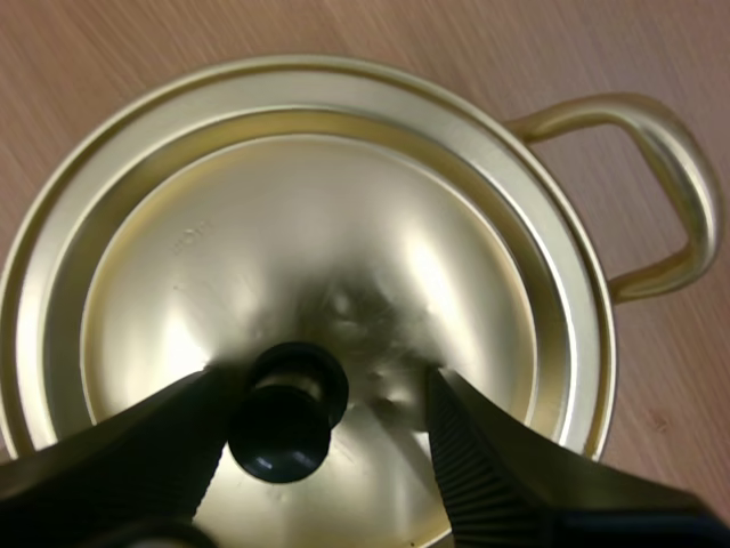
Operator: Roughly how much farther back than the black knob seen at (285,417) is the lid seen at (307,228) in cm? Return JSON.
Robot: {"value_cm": 3.2}
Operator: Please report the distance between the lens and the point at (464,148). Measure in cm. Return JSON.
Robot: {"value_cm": 11.7}
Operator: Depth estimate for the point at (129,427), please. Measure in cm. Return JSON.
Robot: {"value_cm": 8.1}
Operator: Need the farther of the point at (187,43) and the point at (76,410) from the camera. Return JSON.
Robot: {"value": "point at (187,43)"}
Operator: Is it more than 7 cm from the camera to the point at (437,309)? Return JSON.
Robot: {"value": true}
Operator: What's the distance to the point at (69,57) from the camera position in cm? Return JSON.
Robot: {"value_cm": 17.9}
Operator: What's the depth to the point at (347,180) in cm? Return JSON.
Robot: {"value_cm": 12.1}
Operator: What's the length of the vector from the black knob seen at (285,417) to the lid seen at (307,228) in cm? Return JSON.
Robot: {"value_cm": 5.3}
